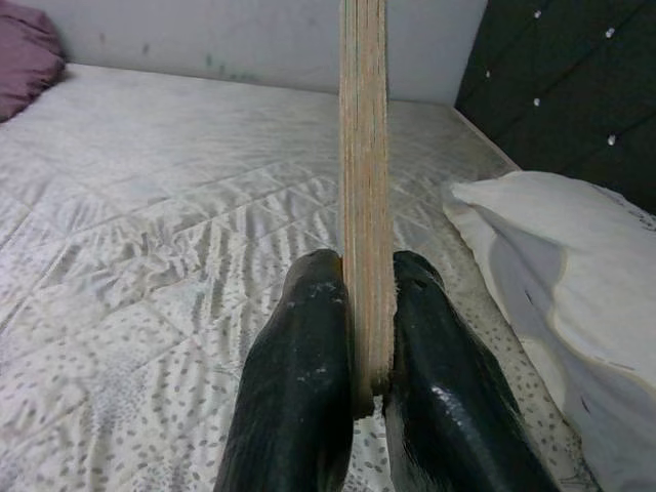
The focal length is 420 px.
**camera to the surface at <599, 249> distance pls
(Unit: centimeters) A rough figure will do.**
Estimated at 54 centimeters.

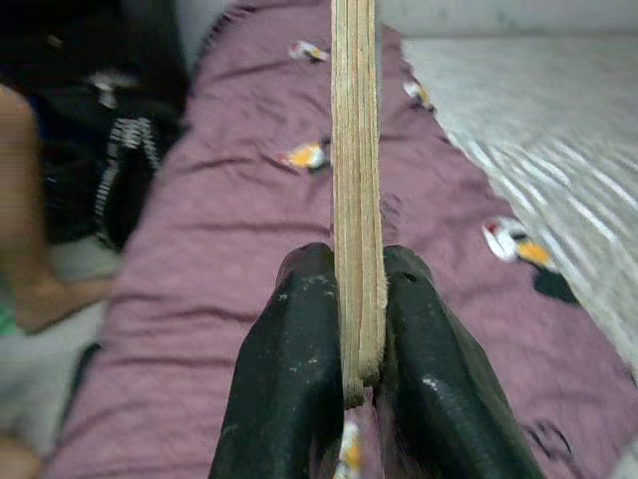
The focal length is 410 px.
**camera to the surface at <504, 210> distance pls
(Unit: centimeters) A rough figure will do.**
Estimated at 52 centimeters.

